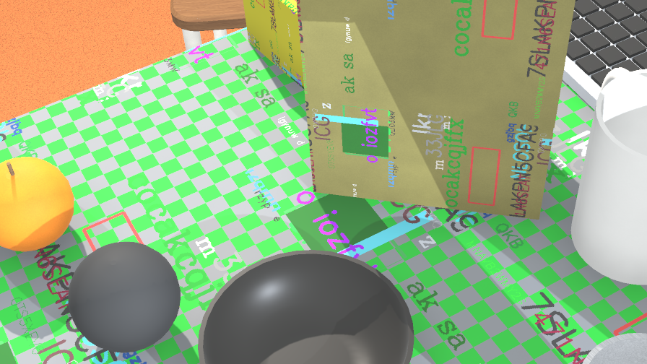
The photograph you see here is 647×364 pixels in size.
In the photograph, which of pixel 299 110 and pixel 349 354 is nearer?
pixel 349 354

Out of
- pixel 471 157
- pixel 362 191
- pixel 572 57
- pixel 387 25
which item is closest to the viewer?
pixel 387 25

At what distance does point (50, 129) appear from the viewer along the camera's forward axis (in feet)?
2.491

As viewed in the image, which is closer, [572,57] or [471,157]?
[471,157]

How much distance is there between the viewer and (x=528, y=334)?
24.25 inches

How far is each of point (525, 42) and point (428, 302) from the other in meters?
0.175

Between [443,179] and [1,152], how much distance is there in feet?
1.079

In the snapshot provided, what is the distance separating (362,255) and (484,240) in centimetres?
8.1

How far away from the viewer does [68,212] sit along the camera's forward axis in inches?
26.15

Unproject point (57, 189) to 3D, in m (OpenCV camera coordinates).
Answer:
(-0.173, 0.005, 0.655)

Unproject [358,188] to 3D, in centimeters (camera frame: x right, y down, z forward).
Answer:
(2.4, 0.5, 69.0)

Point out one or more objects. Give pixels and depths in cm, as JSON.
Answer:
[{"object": "mug", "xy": [615, 182], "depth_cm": 58.4}, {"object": "ball", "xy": [124, 297], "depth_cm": 57.7}]

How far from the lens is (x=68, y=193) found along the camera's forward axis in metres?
0.665

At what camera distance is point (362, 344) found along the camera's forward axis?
612 mm

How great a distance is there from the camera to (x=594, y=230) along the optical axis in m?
0.625

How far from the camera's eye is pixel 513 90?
1.954 ft

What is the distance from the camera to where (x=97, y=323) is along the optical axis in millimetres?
580

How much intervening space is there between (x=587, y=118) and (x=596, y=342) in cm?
19.5
